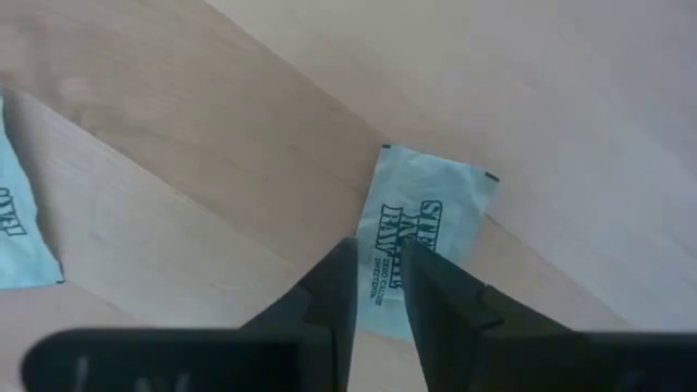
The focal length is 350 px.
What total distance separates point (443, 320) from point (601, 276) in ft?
0.26

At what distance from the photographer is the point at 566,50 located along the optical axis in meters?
0.09

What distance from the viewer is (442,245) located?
0.345 feet

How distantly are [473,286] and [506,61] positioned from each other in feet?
0.20

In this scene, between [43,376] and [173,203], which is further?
[173,203]

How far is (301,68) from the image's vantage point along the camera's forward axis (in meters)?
0.09

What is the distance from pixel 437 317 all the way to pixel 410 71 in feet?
0.20

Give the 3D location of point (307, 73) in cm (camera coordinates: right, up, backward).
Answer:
(-1.1, 3.2, -9.3)

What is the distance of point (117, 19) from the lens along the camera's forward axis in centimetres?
8.8

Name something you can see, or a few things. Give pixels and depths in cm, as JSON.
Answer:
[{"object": "pale Stevia sachet", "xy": [419, 233], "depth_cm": 10.4}]

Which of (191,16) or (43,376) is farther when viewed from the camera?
(191,16)

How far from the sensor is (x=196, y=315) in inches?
4.44

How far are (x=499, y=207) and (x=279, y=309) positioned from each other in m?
0.07

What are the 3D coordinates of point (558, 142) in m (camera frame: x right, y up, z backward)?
(0.060, 0.015, -0.100)

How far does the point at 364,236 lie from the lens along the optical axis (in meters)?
0.11

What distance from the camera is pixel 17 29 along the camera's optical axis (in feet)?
0.29

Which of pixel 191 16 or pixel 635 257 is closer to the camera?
pixel 191 16

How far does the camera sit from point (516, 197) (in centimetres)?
10.5
